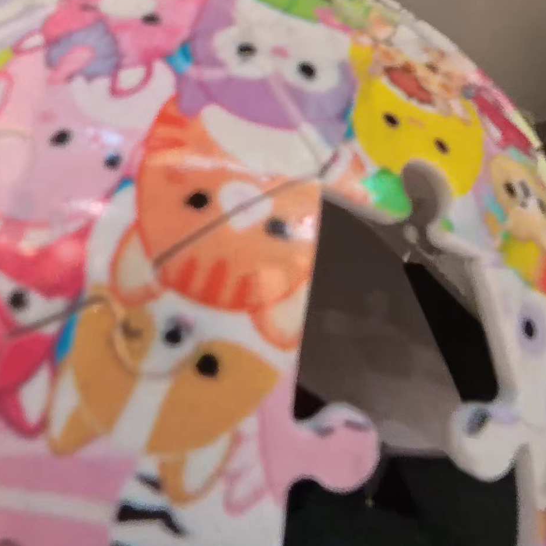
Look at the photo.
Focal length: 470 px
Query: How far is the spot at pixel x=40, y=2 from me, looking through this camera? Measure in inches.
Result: 1.6
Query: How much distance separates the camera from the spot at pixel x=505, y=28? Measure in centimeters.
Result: 13.6
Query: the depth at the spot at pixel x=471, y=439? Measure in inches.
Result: 2.1
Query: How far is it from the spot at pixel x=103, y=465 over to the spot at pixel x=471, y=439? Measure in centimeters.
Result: 3.8
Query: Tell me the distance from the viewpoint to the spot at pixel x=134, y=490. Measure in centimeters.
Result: 3.6
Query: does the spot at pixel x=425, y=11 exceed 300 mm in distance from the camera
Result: No
